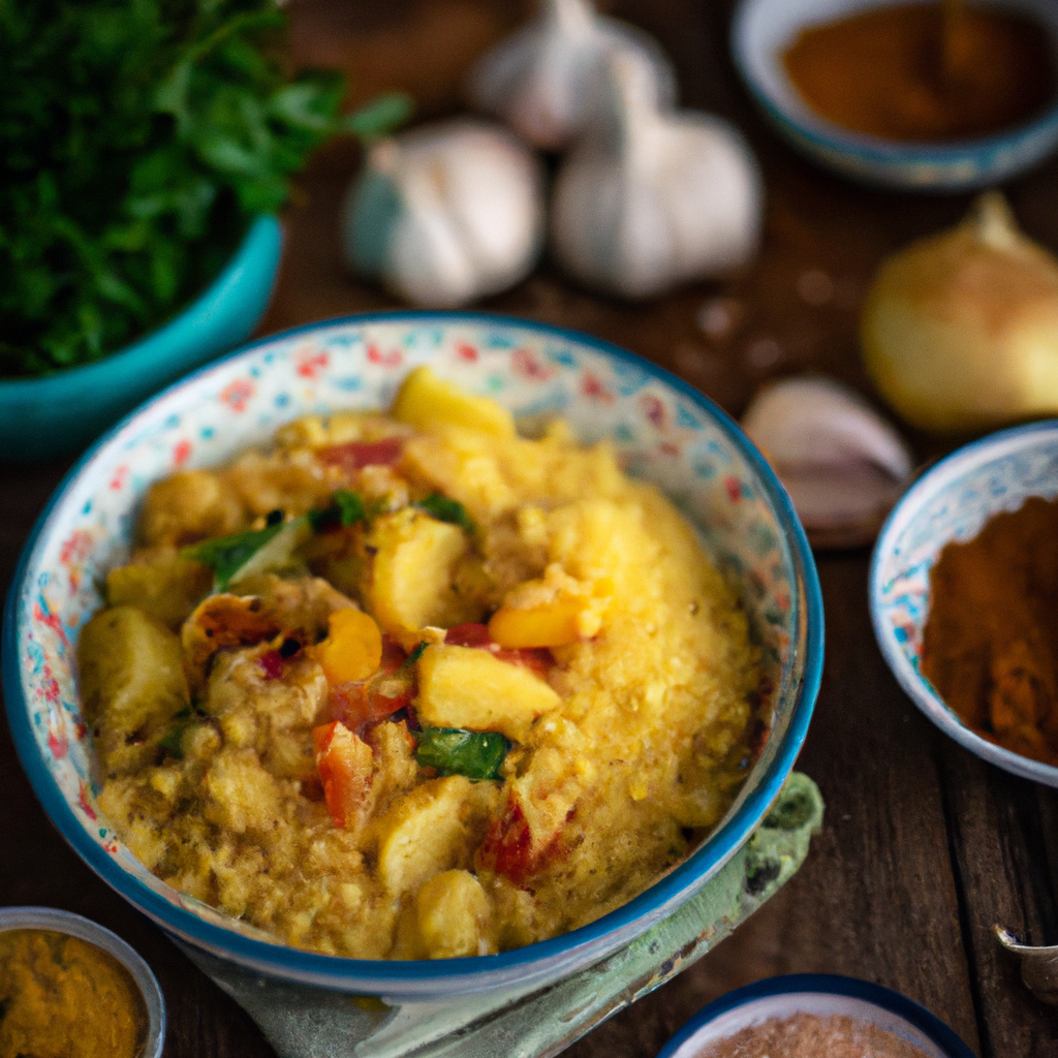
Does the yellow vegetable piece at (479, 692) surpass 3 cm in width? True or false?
False
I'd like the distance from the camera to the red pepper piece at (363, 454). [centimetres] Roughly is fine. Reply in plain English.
The red pepper piece at (363, 454) lies at roughly 38 cm from the camera.
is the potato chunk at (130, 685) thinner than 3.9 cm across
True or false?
True
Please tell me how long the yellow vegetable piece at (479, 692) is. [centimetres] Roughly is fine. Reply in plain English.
The estimate for the length of the yellow vegetable piece at (479, 692) is 3 cm.
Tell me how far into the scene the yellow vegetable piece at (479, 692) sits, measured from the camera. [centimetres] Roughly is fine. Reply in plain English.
From where the picture was taken, the yellow vegetable piece at (479, 692) is about 33 cm away.
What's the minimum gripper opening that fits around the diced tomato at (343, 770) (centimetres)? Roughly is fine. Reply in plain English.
From the image, the width of the diced tomato at (343, 770) is estimated at 1 cm.
